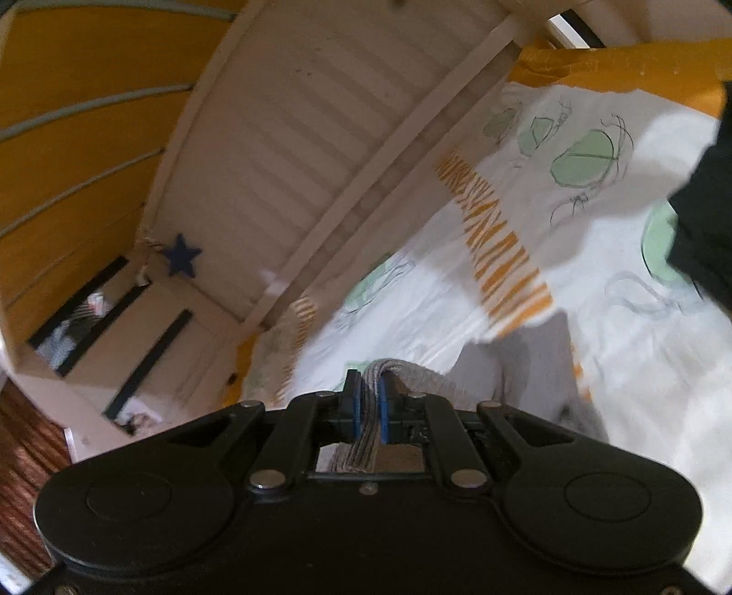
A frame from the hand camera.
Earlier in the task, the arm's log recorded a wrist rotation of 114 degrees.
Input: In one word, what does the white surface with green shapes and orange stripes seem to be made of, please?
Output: Fabric
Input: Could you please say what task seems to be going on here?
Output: Picking up a grey cloth
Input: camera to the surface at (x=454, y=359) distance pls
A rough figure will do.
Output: roughly 18 inches
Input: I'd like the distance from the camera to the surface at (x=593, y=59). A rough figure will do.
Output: roughly 19 inches
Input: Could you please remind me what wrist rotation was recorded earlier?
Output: 114 degrees
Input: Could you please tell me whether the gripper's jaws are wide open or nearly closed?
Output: The gripper's jaws are nearly closed.
